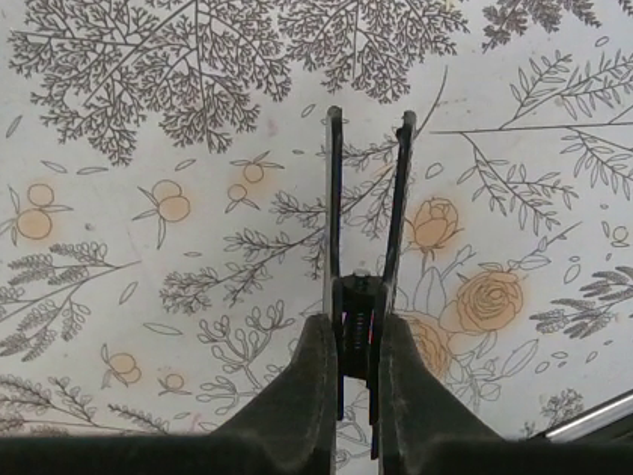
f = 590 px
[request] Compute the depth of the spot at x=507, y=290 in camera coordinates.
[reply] Approx. 8.8 inches
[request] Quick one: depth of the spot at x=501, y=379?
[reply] Approx. 9.4 inches
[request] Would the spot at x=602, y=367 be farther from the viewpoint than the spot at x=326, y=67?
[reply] Yes
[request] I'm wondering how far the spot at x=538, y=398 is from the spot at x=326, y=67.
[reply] Approx. 6.3 inches
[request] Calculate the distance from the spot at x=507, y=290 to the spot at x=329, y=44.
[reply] Approx. 4.4 inches
